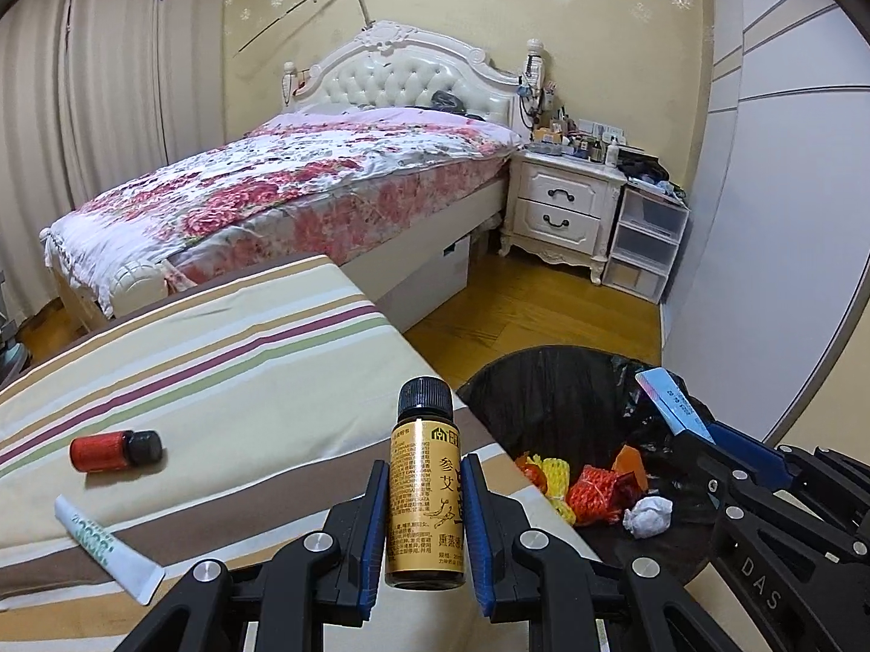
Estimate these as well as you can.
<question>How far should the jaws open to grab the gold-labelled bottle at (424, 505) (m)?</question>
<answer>About 0.022 m.</answer>
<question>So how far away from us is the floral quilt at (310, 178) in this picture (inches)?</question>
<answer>About 27.1 in.</answer>
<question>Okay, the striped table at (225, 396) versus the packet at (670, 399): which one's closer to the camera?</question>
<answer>The packet.</answer>
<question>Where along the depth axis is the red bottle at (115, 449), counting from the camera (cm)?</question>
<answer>About 16.0 cm.</answer>
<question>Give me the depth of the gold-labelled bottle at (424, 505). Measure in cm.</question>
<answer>About 10.0 cm.</answer>
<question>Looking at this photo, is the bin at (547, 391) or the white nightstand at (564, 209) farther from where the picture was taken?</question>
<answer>The white nightstand.</answer>
